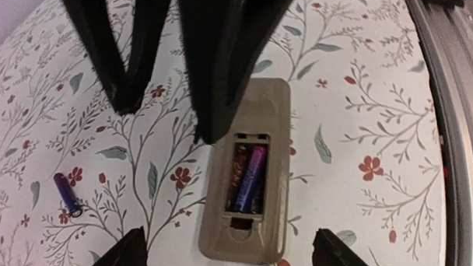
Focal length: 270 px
(1) From the wrist cam's point of view, where is the remote control at column 272, row 109 relative to the gripper's aim, horizontally and vertically? No need to be exact.
Solution: That's 3 cm to the right and 1 cm up.
(2) Is the closest approach of the TCP's axis to the seated battery at column 249, row 177 within 0.77 cm? Answer yes or no.
Solution: no
(3) distance gripper fingertips→the loose battery at column 67, row 194? No need to be exact.
Solution: 15 cm in a straight line.
